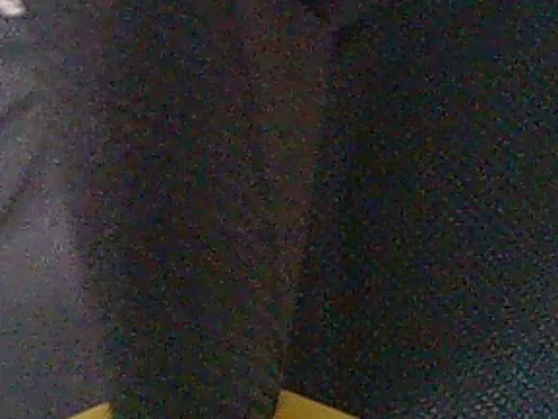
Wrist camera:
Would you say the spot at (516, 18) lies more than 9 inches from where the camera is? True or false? false
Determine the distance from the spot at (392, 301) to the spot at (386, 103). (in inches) 1.3 inches
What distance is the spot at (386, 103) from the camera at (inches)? 4.9 inches
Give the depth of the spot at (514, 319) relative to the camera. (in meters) 0.128 meters
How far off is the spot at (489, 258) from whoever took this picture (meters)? 0.128 meters
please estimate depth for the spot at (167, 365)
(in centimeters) 6.8 centimeters
